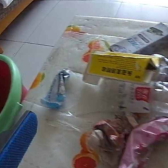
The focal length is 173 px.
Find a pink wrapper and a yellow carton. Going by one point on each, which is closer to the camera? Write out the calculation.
Pink wrapper: at (142, 144), depth ≈ 21.4 cm
Yellow carton: at (120, 66), depth ≈ 28.1 cm
Depths: 21.4 < 28.1
Closer to the camera: pink wrapper
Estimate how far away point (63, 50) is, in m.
0.43
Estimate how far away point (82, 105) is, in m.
0.32
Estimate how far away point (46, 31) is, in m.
1.23
